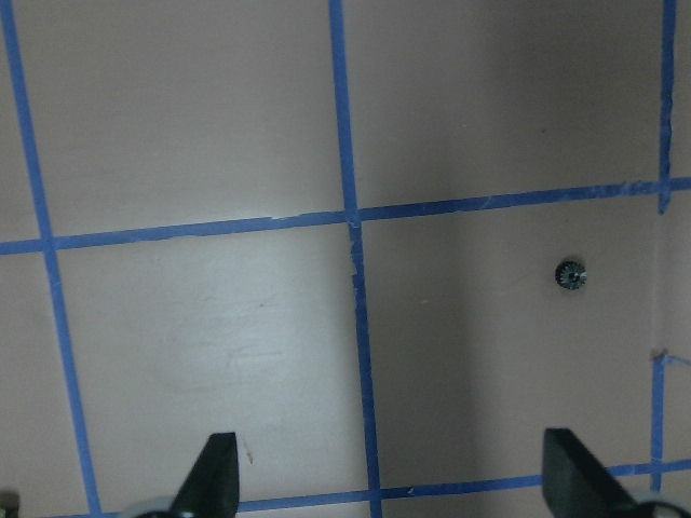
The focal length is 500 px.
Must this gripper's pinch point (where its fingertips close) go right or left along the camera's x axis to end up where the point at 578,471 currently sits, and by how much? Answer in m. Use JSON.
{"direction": "right", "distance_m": 0.044}

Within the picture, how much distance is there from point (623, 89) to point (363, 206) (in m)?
0.214

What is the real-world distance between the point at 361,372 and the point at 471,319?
0.100 metres

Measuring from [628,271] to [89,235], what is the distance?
427 mm

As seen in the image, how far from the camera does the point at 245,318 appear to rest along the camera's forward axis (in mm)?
403

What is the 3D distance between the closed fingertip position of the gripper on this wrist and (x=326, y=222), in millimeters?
248

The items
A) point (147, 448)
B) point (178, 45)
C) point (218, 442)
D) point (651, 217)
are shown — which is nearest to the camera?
point (218, 442)

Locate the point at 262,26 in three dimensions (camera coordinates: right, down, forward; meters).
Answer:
(-0.062, -0.171, 0.365)

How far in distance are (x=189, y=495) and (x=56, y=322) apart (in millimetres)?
351

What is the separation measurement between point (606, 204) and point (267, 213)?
264 mm

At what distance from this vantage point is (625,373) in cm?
41.4

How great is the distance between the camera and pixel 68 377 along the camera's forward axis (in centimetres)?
41.0

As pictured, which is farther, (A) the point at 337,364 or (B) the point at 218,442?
(A) the point at 337,364

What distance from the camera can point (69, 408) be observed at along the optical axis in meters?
0.414

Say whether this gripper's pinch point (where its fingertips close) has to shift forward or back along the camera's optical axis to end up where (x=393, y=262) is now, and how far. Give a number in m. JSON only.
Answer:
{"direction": "forward", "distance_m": 0.236}

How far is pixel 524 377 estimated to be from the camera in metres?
0.414

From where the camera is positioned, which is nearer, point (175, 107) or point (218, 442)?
point (218, 442)

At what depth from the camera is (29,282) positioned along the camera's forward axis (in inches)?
15.58

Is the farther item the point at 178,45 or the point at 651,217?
the point at 651,217

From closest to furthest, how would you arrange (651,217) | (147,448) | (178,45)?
(178,45) → (651,217) → (147,448)

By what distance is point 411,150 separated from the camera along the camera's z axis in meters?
0.382

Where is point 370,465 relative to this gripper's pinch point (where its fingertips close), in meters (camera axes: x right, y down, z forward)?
(0.007, 0.117, 0.266)

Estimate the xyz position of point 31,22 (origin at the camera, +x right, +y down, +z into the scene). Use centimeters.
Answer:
(-23.0, -17.4, 36.2)

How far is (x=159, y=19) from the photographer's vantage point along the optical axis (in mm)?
363

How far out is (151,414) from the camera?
0.416 metres

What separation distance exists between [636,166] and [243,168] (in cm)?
30.2

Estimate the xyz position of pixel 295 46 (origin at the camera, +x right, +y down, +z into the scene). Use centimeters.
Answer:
(-3.9, -15.7, 36.8)
